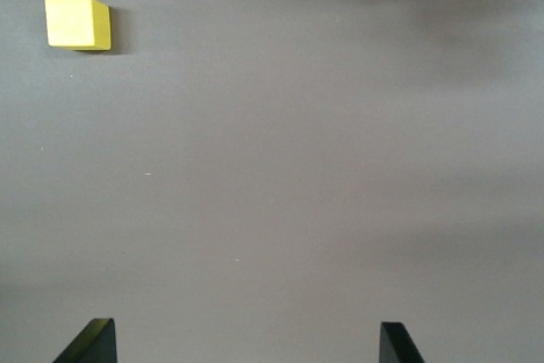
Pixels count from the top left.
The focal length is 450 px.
With respect to the fingers, the block is located on the left.
The approach-axis offset between the TCP and the block is 32.6 cm.
From the hand camera's perspective, the block is offset from the gripper centerline by 17.5 cm up.
